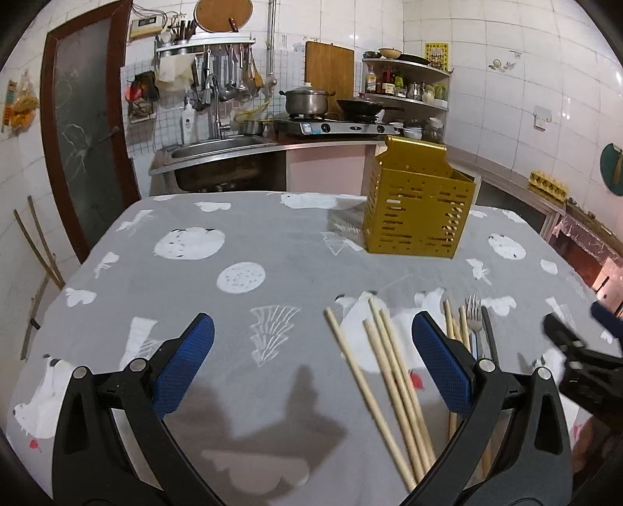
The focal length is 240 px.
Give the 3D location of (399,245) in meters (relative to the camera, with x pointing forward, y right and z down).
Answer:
(0.341, 0.130, -0.003)

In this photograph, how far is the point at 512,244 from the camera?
38.7 centimetres

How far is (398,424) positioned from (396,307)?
13.7 centimetres

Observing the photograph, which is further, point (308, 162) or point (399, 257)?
point (308, 162)

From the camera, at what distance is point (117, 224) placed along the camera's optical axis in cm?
37.5

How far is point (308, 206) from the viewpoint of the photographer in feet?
1.485

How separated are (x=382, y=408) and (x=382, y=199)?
0.810ft

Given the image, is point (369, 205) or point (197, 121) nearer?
point (369, 205)

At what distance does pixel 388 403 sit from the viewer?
0.543ft

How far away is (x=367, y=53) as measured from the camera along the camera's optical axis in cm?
143.1

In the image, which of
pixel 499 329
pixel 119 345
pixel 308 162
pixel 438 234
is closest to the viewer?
pixel 119 345

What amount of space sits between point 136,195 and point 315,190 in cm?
112.5

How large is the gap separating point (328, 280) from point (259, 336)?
0.375 ft

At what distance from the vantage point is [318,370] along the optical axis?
195 millimetres

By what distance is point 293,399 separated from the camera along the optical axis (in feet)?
0.557

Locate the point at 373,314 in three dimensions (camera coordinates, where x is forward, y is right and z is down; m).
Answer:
(0.253, 0.068, 0.073)

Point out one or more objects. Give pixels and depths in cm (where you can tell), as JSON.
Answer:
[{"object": "sink", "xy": [218, 150]}, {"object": "fork", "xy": [472, 311], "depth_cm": 24.9}, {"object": "yellow perforated utensil holder", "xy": [419, 212], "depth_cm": 31.0}, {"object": "pot", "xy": [307, 99], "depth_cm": 112.0}, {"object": "grey patterned tablecloth", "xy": [249, 241], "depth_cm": 35.7}]

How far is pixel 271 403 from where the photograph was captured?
16.6 centimetres
